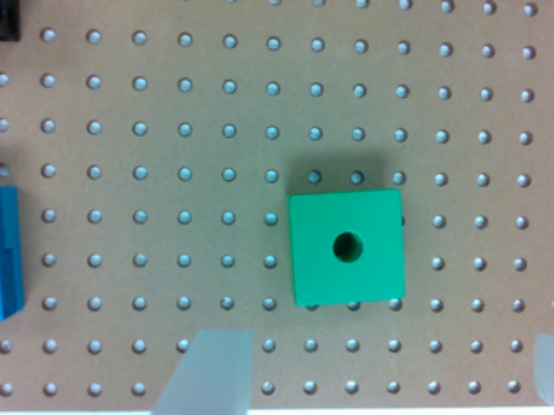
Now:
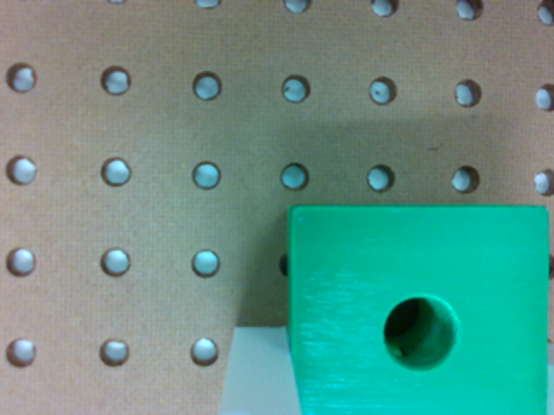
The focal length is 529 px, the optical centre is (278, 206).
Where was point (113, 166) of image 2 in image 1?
[227, 172]
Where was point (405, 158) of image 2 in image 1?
[369, 167]
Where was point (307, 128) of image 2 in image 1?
[320, 153]
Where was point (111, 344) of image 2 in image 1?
[226, 257]
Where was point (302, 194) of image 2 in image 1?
[318, 185]
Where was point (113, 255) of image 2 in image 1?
[227, 214]
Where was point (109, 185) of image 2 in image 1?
[226, 181]
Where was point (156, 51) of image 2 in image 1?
[248, 116]
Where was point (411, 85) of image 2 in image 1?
[372, 131]
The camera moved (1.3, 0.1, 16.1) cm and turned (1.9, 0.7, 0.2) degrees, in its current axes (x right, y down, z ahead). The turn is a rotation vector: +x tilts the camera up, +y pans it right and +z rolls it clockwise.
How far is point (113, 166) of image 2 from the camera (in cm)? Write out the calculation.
Match in image 1: (227, 172)
Lens distortion: small
Corrected for the turn = (227, 172) rotated by (-1.9, -0.7, -0.2) degrees = (220, 190)
Parallax in x = 220 - 113 = 107 px
Pixels from centre = 220 - 278 = -58 px
Depth = (focal length × move right - pixels from centre × move ahead) / parallax = (529 × 1.3 - (-58) × 16.1) / 107 = (687.7 - (-933.8)) / 107 = 1621.5 / 107 = 15.2 cm
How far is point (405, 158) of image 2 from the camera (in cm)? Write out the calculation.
Match in image 1: (369, 167)
Lens distortion: small
Corrected for the turn = (369, 167) rotated by (-1.9, -0.7, -0.2) degrees = (362, 184)
Parallax in x = 362 - 405 = -43 px
Pixels from centre = 362 - 278 = 84 px
Depth = (focal length × move right - pixels from centre × move ahead) / parallax = (529 × 1.3 - 84 × 16.1) / (-43) = (687.7 - 1352.4) / (-43) = -664.7 / (-43) = 15.5 cm
